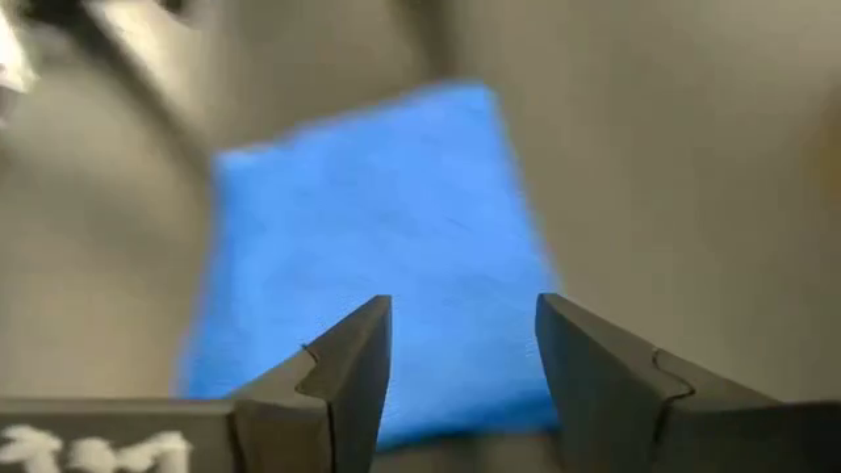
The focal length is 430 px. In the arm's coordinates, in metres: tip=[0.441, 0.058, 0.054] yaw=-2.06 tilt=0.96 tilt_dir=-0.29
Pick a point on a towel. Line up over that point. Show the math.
Towel: at (368, 250)
Going straight down, the gripper lands at: (492, 368)
Error right in the image ≈ -0.049 m
Error up in the image ≈ 0.054 m
Image right, in the arm's axes = (cos(yaw), sin(yaw)) = (cos(-2.06), sin(-2.06)) = (-0.470, -0.883)
Image up, in the arm's axes = (-sin(yaw), cos(yaw)) = (0.883, -0.470)
Move = error right × image right + error up × image up = -0.049 × (-0.470, -0.883) + 0.054 × (0.883, -0.470) = (0.071, 0.018) m
Goal = tip + move = (0.441, 0.058) + (0.071, 0.018) = (0.512, 0.076) m
Distance to move = √(0.071² + 0.018²) = 0.073 m
Already lined up (within 0.02 m)? 0.073 ≥ 0.02, so no
